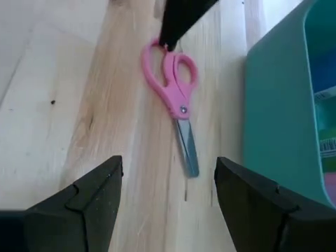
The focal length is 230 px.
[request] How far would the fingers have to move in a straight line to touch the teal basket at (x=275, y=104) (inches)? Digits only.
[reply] 5.2
